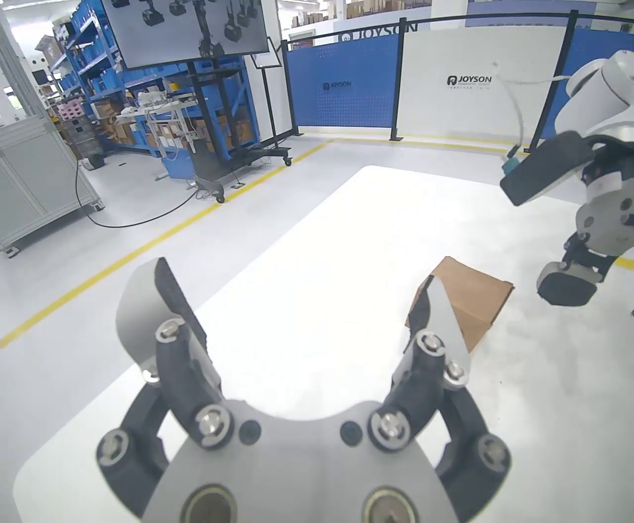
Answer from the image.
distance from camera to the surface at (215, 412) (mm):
61
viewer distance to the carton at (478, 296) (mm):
262
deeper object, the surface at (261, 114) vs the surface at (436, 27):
surface at (261, 114)
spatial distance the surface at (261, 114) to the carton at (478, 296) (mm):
3464
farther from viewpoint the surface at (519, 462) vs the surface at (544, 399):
surface at (544, 399)
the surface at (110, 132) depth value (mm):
4088
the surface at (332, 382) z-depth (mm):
283
